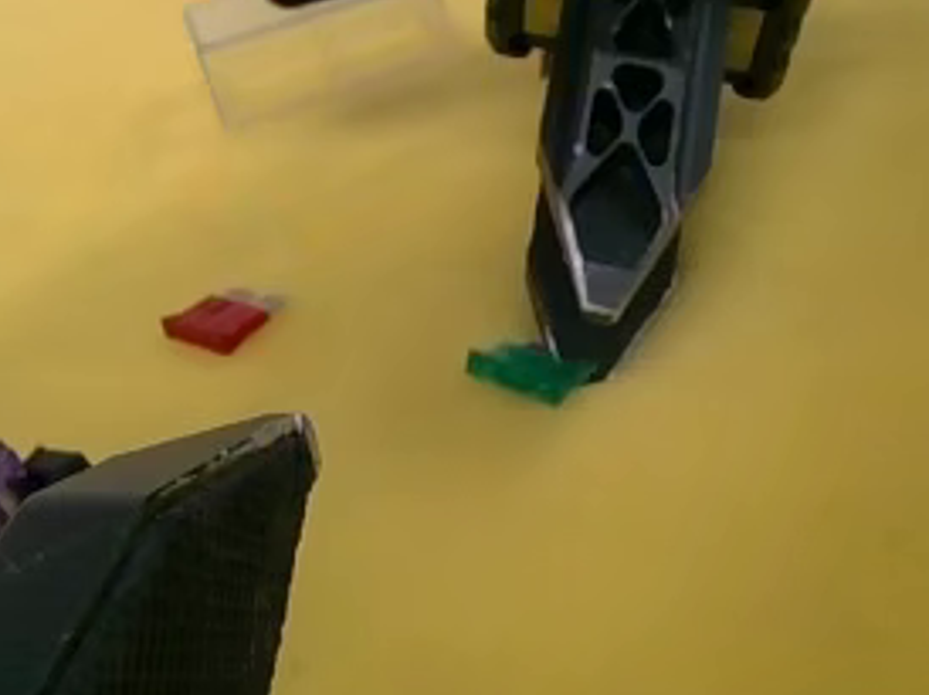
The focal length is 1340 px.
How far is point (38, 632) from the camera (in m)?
0.066
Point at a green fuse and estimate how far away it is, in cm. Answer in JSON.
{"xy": [527, 371], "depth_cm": 23.0}
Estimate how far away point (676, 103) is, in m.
0.236
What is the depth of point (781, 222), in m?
0.255
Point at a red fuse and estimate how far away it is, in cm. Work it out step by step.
Position in the image: (218, 323)
Edge pixels: (184, 341), (276, 299)
Apparent span = √((276 − 184)² + (341 − 299)²) = 101 px
Physical span ≈ 2.0 cm
Depth = focal length × physical span / apparent span = 1340 × 2.0 / 101 = 26.5 cm
